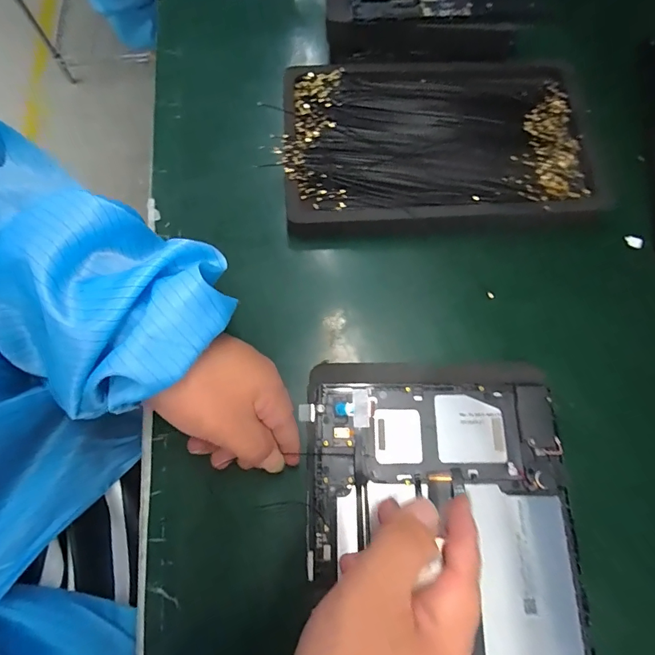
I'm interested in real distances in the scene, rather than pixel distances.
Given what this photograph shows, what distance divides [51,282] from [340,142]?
238mm

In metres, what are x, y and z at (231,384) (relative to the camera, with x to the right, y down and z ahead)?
(-0.051, 0.030, 0.229)

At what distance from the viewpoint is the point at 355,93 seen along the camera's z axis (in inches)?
14.32

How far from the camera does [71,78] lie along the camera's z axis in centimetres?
133.7

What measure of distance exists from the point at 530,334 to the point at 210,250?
9.10 inches

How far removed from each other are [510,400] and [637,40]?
0.362 meters

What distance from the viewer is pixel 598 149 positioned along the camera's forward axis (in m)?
0.346

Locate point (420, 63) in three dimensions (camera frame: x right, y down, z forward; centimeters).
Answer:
(8.0, -22.7, 36.9)

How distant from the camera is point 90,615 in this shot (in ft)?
0.779

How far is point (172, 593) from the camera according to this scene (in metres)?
0.264

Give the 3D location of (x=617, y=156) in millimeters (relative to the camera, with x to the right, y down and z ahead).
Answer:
(233, -138, 346)

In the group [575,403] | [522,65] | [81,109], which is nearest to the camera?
[575,403]

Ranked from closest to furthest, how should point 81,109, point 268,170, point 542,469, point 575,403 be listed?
point 542,469
point 575,403
point 268,170
point 81,109

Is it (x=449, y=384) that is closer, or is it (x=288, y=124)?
(x=449, y=384)

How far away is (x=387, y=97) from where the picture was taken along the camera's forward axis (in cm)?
36.3

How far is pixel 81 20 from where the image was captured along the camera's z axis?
1201 mm

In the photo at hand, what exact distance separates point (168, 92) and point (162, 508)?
1.118 feet

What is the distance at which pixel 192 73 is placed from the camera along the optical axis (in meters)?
0.384

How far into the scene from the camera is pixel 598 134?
350 millimetres

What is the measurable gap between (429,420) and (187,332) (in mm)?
157

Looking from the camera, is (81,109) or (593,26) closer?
(593,26)

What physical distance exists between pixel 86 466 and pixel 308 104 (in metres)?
0.317

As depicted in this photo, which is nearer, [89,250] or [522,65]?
[89,250]
